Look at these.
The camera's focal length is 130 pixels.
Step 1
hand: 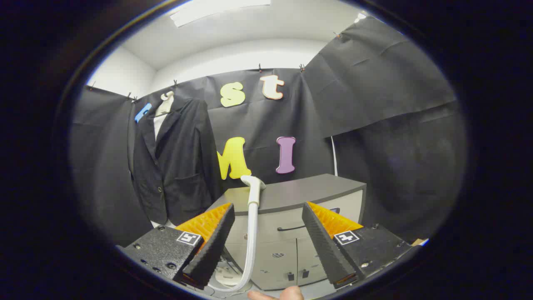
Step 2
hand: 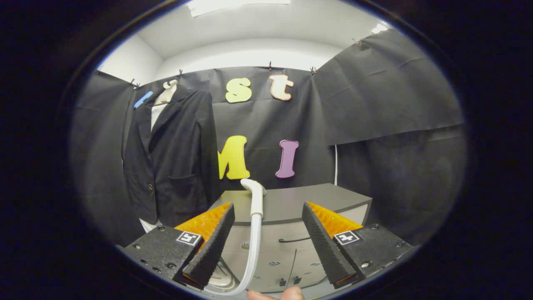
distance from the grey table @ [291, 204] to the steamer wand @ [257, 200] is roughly 0.120 meters
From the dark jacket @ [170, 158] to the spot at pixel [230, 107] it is 0.669 meters.
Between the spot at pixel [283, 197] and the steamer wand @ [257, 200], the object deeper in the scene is the spot at pixel [283, 197].
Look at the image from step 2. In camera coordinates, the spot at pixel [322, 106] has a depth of 0.913 meters.
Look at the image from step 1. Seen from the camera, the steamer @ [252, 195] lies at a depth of 0.362 meters.
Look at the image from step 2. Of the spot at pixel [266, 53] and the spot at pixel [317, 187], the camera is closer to the spot at pixel [317, 187].
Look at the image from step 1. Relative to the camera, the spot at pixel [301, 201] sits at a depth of 0.340 meters.
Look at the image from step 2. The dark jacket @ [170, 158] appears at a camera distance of 0.340 meters.
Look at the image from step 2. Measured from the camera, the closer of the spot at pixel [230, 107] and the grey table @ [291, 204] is the grey table @ [291, 204].
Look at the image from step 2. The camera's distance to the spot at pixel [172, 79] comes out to 0.772 meters.
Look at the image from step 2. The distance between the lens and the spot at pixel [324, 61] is 1.000 meters.
